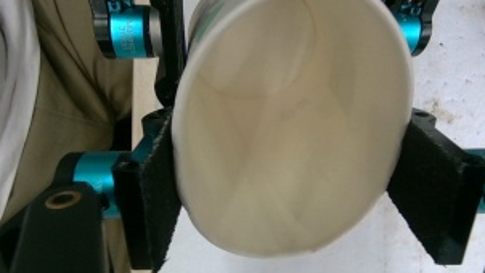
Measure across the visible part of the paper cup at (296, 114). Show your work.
Actual size ≈ 6.1 cm
Endpoints: (174, 114), (408, 114)
Size in the image = 408 − 174 = 234 px
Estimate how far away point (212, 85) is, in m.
0.149
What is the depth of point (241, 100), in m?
0.148
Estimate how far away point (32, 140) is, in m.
0.274
